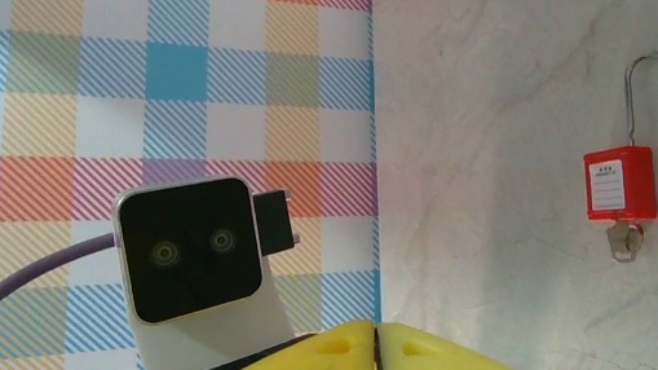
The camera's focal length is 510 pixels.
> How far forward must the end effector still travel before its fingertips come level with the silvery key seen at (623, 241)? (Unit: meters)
Something like 0.199 meters.
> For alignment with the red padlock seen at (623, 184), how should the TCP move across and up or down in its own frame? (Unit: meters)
You'd move 0.154 meters to the right and 0.079 meters down.
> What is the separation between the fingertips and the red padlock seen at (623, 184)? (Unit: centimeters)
Estimated at 26.7 centimeters.
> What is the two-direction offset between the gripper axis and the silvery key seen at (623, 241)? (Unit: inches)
To center the silvery key seen at (623, 241) on the tool axis, the gripper moves 6.3 inches to the right and 4.7 inches down.
